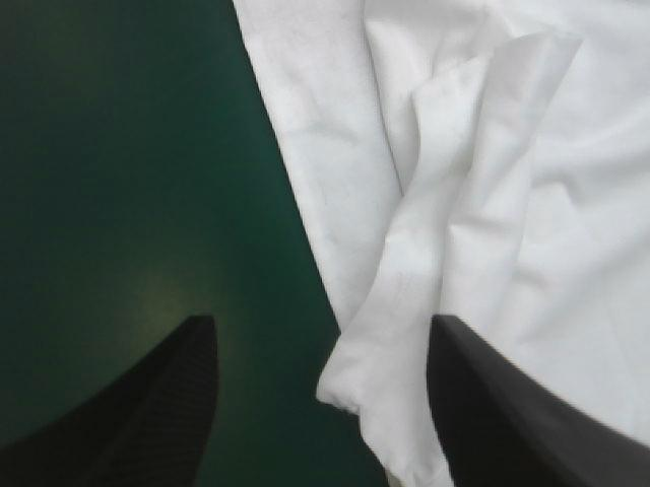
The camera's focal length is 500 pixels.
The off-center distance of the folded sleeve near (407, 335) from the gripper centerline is 4.1 centimetres to the right.
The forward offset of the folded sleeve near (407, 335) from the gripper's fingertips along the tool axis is 10.4 centimetres.
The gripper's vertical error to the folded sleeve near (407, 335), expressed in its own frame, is 6.6 centimetres down.
